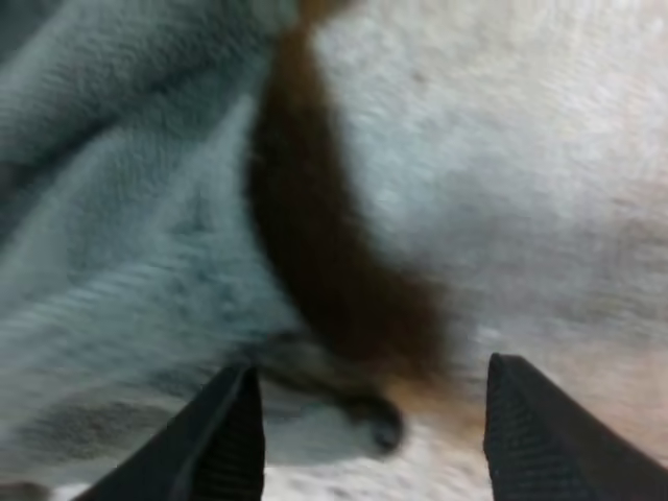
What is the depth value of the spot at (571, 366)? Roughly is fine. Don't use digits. Fourteen centimetres.
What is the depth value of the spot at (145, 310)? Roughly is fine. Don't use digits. Fifteen centimetres.
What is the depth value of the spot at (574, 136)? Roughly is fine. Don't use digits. Thirteen centimetres.
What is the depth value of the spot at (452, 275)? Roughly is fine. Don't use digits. Fifteen centimetres.
